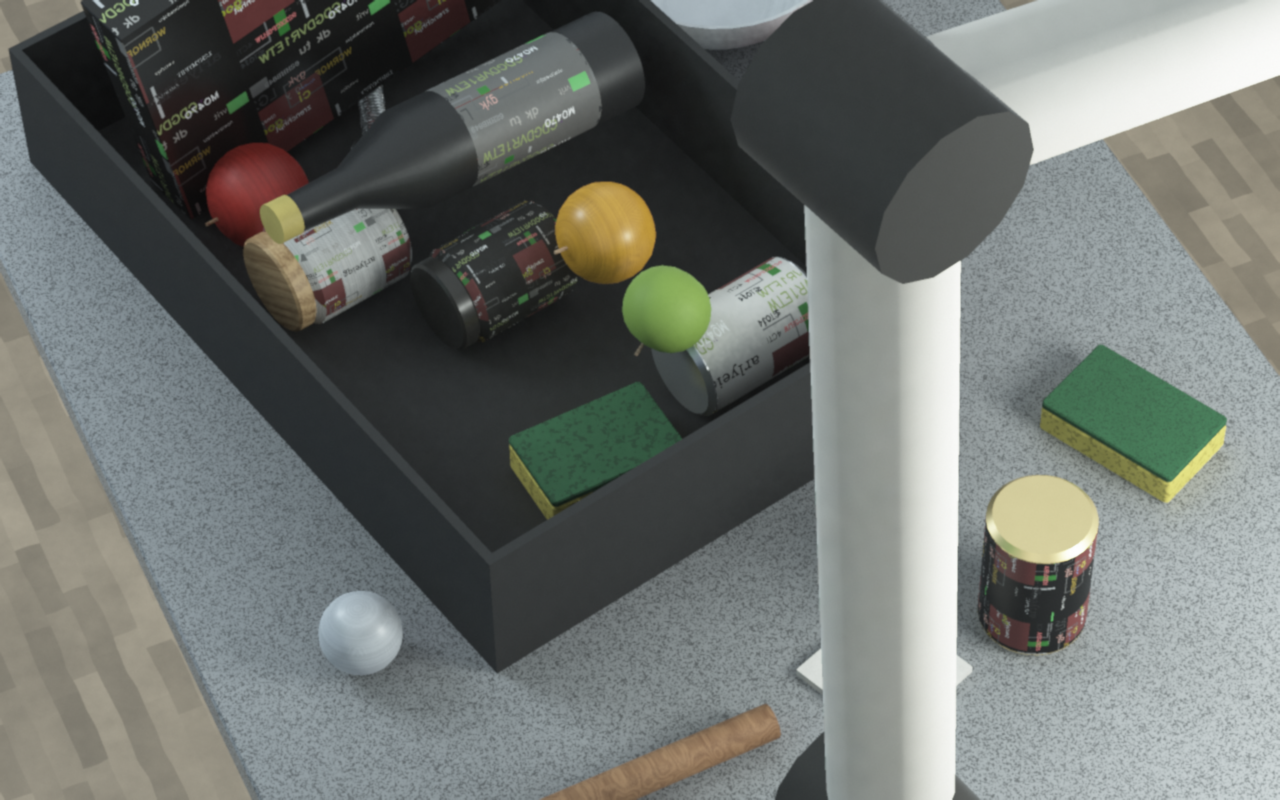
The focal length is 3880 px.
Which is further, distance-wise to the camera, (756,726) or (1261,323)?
(1261,323)

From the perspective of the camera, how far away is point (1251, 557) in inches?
105.07

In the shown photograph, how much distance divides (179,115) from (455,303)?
9.87 inches

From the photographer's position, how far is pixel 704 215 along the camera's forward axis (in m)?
2.876

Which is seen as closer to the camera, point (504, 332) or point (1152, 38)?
point (1152, 38)

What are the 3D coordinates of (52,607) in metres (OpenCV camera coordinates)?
(-0.581, 0.205, 3.843)

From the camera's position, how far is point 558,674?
2.613 metres

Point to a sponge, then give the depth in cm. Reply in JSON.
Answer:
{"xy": [589, 447], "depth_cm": 269.4}

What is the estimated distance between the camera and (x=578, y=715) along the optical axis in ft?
8.500

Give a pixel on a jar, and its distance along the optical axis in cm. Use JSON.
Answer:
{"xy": [328, 266], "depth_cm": 275.7}

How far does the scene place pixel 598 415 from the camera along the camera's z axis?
271.2 centimetres

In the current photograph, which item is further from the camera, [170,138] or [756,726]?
[170,138]

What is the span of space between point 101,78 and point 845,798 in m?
0.922

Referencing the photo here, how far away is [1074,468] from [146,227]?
68.0 cm

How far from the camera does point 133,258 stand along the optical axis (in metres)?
2.829

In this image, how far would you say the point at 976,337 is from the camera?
2800mm

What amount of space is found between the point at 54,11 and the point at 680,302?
6.234ft

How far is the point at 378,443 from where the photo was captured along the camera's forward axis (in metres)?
2.588

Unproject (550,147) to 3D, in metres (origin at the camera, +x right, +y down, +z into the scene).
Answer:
(-0.065, -0.183, 2.811)
